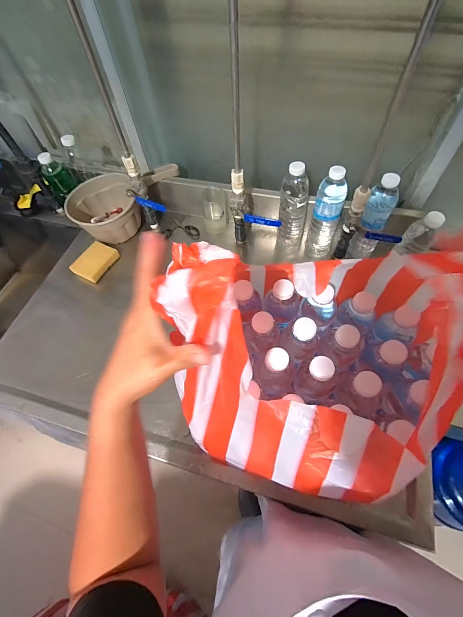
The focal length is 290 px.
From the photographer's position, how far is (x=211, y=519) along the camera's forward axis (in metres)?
1.412

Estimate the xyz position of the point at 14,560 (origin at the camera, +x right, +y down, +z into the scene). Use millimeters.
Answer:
(-922, 1072, 1255)

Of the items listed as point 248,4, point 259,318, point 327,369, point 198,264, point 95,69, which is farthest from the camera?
point 248,4

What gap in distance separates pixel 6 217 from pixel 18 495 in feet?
3.955

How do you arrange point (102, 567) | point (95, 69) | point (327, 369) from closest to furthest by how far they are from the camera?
point (102, 567)
point (327, 369)
point (95, 69)

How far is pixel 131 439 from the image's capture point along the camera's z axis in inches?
11.47

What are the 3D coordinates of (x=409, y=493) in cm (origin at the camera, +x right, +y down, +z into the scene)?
(28.2, 29.2, 46.3)

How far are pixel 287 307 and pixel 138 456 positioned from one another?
0.956 ft

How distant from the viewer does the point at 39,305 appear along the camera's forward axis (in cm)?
72.5

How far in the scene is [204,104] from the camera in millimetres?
825

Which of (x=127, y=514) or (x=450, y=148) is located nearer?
(x=127, y=514)

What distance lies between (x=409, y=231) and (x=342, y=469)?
20.14 inches

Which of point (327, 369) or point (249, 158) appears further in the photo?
point (249, 158)

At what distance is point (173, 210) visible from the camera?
866mm

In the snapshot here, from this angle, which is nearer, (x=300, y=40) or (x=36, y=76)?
(x=300, y=40)

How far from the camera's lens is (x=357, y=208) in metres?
0.574

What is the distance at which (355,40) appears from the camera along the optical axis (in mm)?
660

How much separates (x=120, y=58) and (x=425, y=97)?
2.215ft

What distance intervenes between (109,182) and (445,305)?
2.757ft

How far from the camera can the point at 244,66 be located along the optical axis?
0.732m

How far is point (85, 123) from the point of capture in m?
0.851

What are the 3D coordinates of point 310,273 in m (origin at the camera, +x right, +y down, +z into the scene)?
(0.100, -0.044, 0.369)

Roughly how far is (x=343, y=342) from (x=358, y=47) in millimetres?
705
